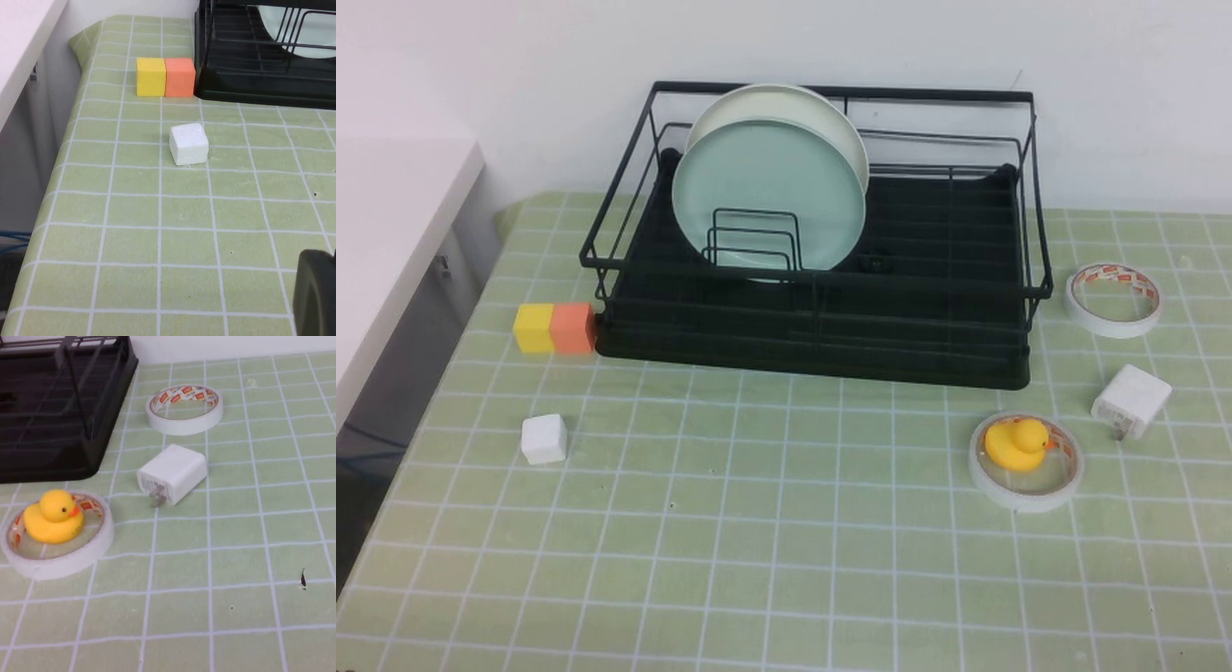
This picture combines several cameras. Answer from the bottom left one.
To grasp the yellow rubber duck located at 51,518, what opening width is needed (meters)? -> 0.043 m
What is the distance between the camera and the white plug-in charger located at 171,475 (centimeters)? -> 40.3 cm
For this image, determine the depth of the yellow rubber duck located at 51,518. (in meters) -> 0.368 m
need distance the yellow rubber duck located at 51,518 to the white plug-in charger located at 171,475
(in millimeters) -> 103 mm
